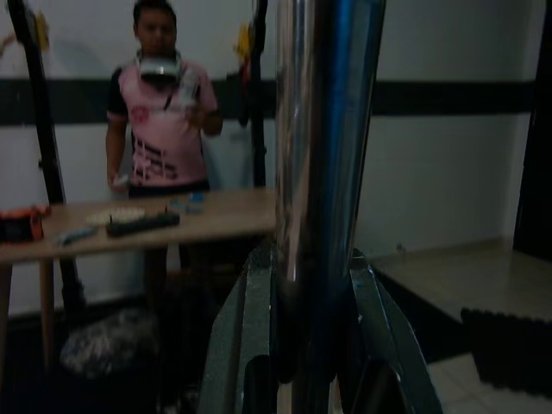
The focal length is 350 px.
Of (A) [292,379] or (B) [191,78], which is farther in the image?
(B) [191,78]

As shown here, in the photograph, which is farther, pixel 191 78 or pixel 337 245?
pixel 191 78

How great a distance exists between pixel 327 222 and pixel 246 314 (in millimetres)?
25

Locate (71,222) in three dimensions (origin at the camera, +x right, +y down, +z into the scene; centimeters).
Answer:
(-60.0, 5.0, 100.6)

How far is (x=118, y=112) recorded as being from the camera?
1.34 m

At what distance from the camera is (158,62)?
1.26 m

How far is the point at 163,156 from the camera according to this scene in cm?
133.8

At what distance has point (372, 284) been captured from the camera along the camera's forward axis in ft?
0.24

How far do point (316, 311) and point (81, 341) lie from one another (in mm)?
1534

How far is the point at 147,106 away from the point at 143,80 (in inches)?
3.72

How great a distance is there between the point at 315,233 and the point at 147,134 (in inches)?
54.00

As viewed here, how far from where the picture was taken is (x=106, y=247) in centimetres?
81.8

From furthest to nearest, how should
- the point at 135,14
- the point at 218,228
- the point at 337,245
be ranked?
the point at 135,14, the point at 218,228, the point at 337,245

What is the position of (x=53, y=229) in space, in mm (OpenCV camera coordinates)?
(-617, 66, 948)

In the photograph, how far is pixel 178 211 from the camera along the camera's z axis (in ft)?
3.61

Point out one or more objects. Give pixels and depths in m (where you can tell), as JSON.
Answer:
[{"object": "person", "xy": [159, 129]}, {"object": "thin metal pole", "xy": [318, 147]}, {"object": "table", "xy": [197, 226], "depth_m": 0.949}]

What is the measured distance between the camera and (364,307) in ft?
0.23

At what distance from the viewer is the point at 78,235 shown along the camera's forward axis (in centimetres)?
85.6
